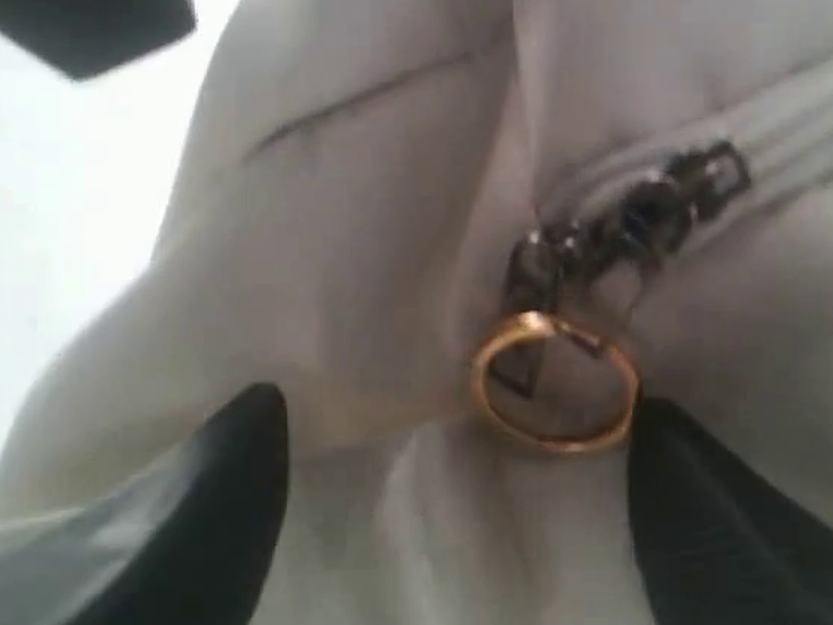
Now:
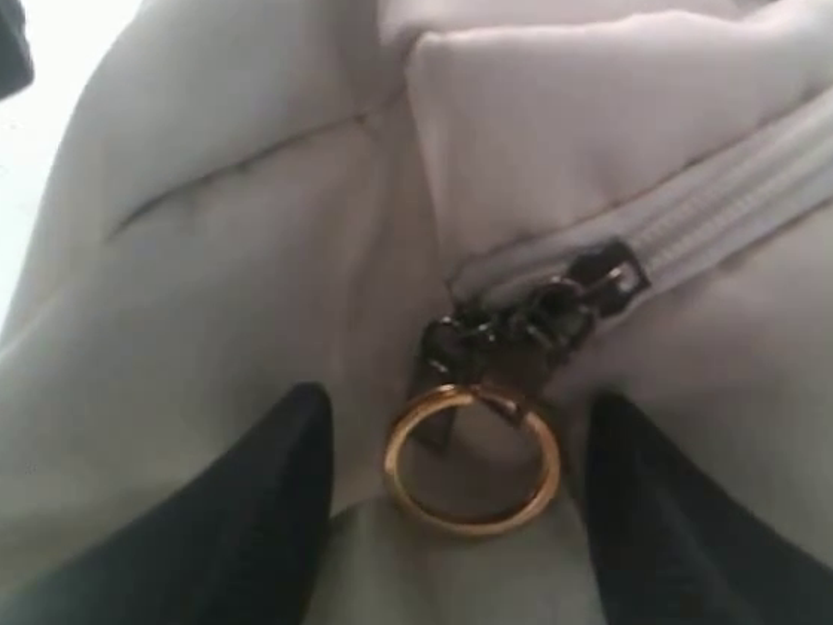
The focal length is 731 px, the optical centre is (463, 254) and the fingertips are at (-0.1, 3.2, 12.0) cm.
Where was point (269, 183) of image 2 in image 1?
[378, 123]
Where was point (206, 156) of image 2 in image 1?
[326, 91]
